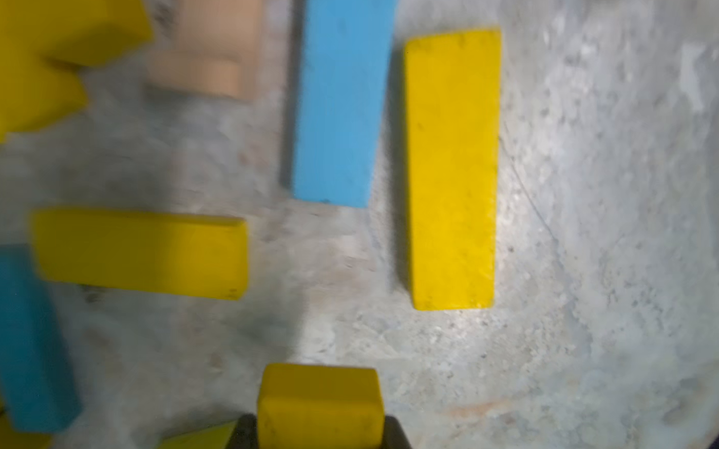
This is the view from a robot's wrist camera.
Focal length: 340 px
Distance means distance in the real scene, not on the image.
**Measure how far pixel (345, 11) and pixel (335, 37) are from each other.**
0.3 inches

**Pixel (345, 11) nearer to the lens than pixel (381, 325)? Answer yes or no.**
yes

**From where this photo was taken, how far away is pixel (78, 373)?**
6.3 inches

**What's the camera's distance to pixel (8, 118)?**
4.5 inches

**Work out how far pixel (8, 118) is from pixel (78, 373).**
4.7 inches

